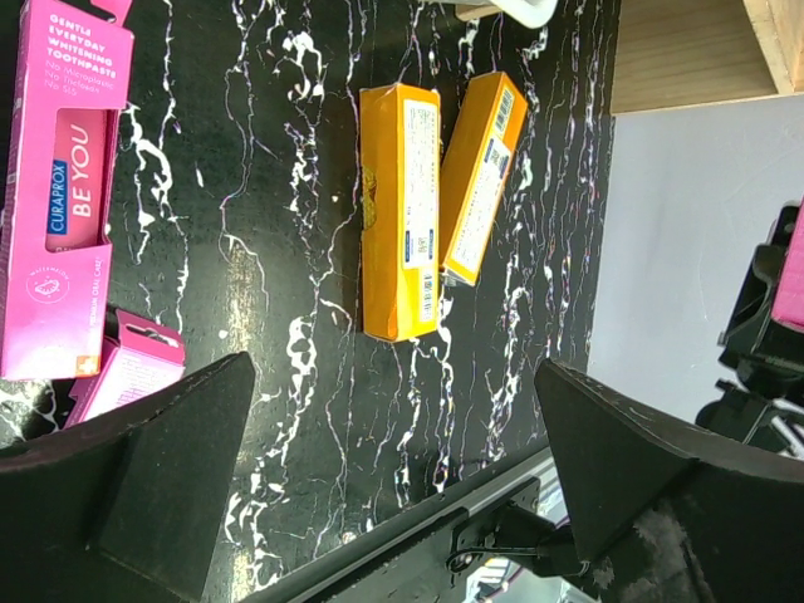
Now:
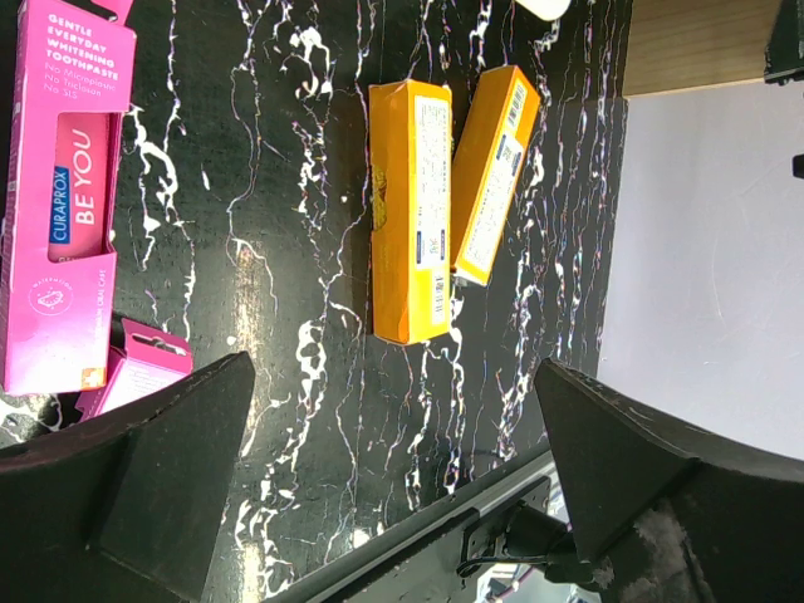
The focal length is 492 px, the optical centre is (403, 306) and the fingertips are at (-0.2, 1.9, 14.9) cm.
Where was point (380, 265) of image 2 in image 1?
[369, 264]
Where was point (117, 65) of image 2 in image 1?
[115, 64]
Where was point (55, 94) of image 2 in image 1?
[55, 91]
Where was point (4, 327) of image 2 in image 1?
[1, 314]
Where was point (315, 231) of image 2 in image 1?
[307, 229]
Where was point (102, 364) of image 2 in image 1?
[96, 353]
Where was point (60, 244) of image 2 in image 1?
[58, 234]
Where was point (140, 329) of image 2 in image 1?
[133, 320]
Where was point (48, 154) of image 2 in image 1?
[47, 147]
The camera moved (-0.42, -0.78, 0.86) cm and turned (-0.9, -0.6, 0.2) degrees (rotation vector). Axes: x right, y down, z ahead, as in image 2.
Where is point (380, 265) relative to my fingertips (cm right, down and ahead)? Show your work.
In image 1: (369, 264)
Lens distortion: small
Corrected for the turn = (369, 264) rotated by (0.9, 0.6, -0.2) degrees = (374, 256)
Shift in y = 256 − 265 = -9 px, too small to triangulate
Estimated depth ≈ 37.3 cm
Right of the camera = (x − centre x) × depth / focal length = (380 − 403) × 37.3 / 492 = -1.7 cm
Down from the camera = (y − centre y) × depth / focal length = (265 − 306) × 37.3 / 492 = -3.1 cm
Offset = (right, down, depth) − fingertips = (-1.7, -3.1, 37.3) − (-0.2, 1.9, 14.9) = (-1.5, -5.0, 22.4) cm
Between the fingers? no
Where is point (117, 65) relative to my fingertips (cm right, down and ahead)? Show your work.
In image 1: (115, 64)
Lens distortion: small
Corrected for the turn = (115, 64) rotated by (0.9, 0.6, -0.2) degrees = (119, 57)
Shift in y = 57 − 65 = -8 px, too small to triangulate
Estimated depth ≈ 20.7 cm
Right of the camera ≈ -12.2 cm
Down from the camera ≈ -10.3 cm
Offset = (right, down, depth) − fingertips = (-12.2, -10.3, 20.7) − (-0.2, 1.9, 14.9) = (-12.0, -12.2, 5.8) cm
Between the fingers? no
